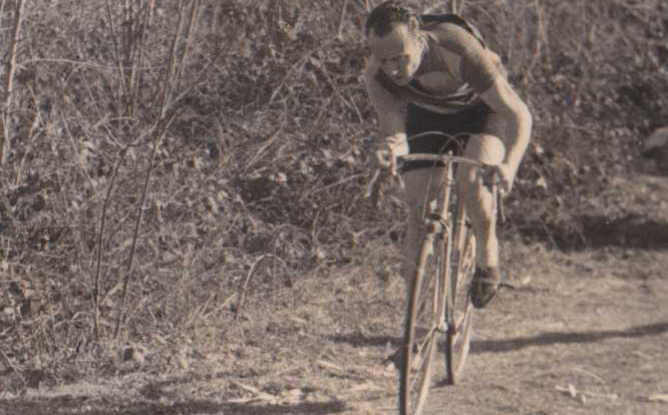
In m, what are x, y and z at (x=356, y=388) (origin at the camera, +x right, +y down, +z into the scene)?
(0.13, 1.01, 6.46)

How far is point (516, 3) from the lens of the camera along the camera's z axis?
9.67 metres

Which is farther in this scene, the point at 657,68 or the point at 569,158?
the point at 657,68

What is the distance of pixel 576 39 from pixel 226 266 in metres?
4.90

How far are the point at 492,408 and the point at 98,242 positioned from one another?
2.27m

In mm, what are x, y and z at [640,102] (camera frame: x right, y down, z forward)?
(3393, -1161, 12818)

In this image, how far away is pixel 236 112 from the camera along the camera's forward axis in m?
7.97

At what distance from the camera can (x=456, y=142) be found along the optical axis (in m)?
5.82

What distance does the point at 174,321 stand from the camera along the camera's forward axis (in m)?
6.89

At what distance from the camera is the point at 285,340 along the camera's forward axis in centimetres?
723

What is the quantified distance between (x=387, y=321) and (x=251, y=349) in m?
1.20

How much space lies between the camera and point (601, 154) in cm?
1047

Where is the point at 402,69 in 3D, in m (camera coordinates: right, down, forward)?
(0.31, -0.62, 5.27)

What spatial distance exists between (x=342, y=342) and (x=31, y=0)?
2.78 metres

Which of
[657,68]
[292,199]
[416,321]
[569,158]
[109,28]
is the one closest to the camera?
[416,321]

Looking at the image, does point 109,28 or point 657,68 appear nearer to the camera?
point 109,28

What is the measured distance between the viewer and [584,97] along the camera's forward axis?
34.5 feet

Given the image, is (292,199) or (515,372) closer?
(515,372)

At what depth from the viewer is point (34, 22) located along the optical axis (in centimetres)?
686

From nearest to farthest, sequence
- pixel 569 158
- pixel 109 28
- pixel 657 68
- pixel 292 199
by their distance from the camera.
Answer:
pixel 109 28, pixel 292 199, pixel 569 158, pixel 657 68

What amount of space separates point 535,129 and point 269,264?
2891 millimetres

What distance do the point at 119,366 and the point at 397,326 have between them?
7.04ft

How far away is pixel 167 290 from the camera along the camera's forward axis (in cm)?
682
